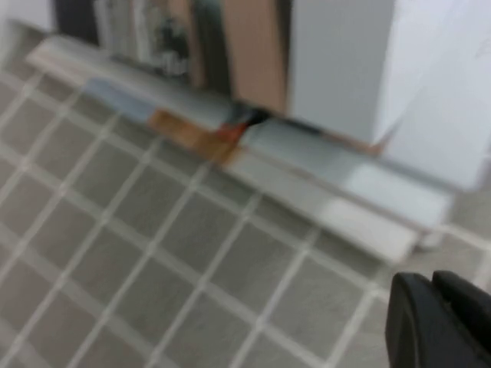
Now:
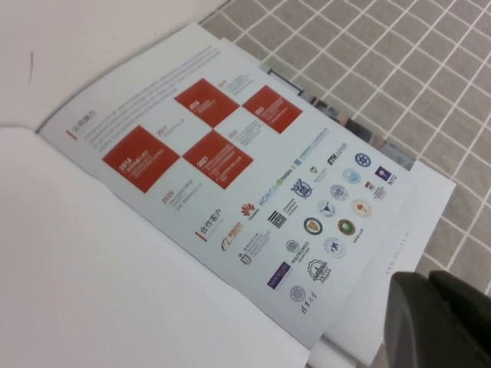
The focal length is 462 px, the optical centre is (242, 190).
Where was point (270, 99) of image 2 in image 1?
out of view
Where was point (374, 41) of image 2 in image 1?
out of view
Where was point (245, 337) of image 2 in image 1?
[267, 183]
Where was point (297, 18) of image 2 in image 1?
out of view
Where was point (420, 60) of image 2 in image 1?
out of view
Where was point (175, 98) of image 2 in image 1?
out of view
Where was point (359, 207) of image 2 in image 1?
out of view
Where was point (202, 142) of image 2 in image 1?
out of view
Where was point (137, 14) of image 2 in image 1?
out of view
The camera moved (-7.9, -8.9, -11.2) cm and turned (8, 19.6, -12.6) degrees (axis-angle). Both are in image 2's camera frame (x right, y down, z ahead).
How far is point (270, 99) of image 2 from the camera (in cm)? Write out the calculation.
Match in image 1: out of view, so can't triangulate
Estimated depth: about 48.7 cm
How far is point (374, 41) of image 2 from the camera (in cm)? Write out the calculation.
Match in image 1: out of view, so can't triangulate
Estimated depth: about 56.9 cm
